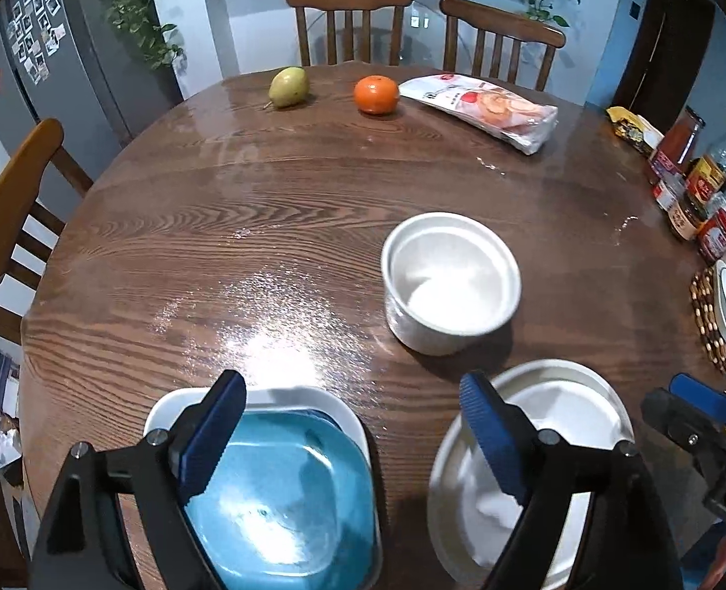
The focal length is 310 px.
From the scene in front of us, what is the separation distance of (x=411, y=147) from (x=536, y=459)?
0.338 metres

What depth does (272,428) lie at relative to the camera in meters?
0.163

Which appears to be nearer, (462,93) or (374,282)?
(374,282)

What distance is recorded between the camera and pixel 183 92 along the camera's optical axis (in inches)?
39.37

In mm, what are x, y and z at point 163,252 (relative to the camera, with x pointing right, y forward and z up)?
(-194, 252, 41)

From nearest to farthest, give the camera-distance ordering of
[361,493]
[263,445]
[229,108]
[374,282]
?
[361,493] → [263,445] → [374,282] → [229,108]

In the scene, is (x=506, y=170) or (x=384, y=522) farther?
(x=506, y=170)

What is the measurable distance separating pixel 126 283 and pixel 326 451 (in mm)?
245

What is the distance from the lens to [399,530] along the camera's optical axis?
0.501ft

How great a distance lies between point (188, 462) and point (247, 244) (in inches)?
8.62

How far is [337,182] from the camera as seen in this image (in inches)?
11.56

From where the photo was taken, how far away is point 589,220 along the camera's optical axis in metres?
0.283

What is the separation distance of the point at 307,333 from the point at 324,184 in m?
0.156

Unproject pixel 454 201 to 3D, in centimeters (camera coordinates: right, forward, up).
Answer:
(9.1, 28.3, 9.2)

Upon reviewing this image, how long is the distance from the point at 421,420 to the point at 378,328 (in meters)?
0.073

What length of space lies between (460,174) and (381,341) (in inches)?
8.19

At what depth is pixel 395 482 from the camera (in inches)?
6.67

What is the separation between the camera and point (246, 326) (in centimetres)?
21.9

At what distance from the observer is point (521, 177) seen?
1.016 ft

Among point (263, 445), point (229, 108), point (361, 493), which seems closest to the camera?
point (361, 493)

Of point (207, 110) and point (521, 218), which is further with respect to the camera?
point (207, 110)

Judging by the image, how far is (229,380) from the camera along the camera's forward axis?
10.0cm

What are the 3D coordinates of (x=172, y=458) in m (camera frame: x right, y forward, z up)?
(-0.051, 0.062, -0.044)
